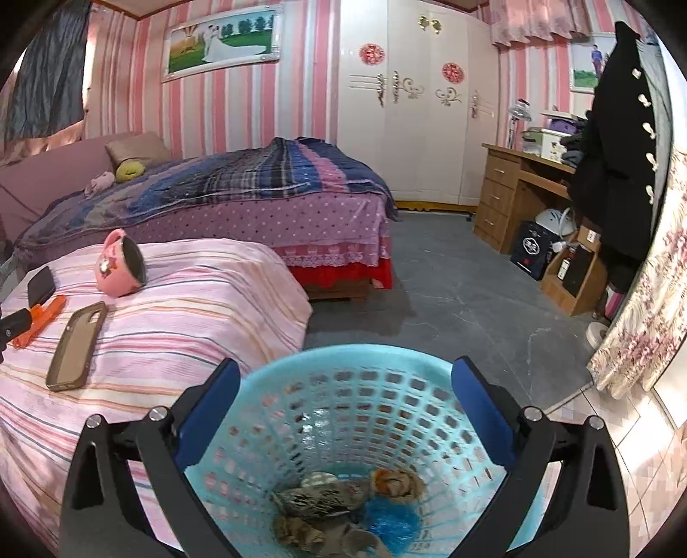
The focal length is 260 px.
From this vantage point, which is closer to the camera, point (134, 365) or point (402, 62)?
point (134, 365)

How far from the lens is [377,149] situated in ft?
6.588

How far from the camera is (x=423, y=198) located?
2.299m

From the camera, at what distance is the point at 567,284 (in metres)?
1.065

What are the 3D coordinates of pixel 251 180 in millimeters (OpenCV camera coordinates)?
(-318, -347, 827)

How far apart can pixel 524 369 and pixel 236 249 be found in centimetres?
100.1

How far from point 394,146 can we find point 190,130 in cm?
210.5

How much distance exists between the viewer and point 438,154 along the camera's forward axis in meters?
2.077

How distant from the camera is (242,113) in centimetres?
215.1

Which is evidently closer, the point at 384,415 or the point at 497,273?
the point at 384,415

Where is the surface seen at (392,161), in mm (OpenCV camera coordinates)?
(416, -1030, 2081)

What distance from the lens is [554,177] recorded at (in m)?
1.159

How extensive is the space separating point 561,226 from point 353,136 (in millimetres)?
1684

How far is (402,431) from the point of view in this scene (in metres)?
0.252

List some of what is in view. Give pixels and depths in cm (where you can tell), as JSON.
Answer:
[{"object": "white wardrobe", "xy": [412, 129], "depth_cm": 194.2}, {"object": "black coat", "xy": [618, 150]}, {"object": "plaid blanket", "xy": [258, 180], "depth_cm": 83.1}, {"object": "blue scrap", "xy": [391, 520]}, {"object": "wooden desk", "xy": [511, 189], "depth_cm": 141.2}]

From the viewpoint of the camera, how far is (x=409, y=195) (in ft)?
7.463

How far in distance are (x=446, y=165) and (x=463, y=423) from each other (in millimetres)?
2428

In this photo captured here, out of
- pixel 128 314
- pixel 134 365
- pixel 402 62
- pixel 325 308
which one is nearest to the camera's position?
pixel 134 365
